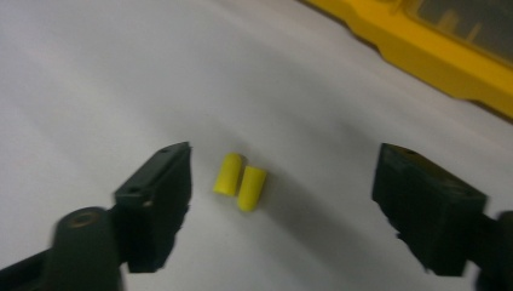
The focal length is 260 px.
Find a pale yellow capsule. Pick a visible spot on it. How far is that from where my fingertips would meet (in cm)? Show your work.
Where the fingertips would meet: at (276, 160), depth ≈ 11.2 cm
Pale yellow capsule: at (253, 178), depth ≈ 14.4 cm
Ahead = object depth − fingertip depth = 14.4 − 11.2 = 3.2 cm
Right of the fingertips ≈ -1.0 cm
Down from the fingertips ≈ 1.2 cm
Straight-line distance = √(ahead² + right² + down²) = √(3.2² + (-1.0)² + 1.2²) = 3.6 cm
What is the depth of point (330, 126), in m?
0.160
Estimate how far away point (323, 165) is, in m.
0.154
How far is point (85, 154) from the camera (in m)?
0.168
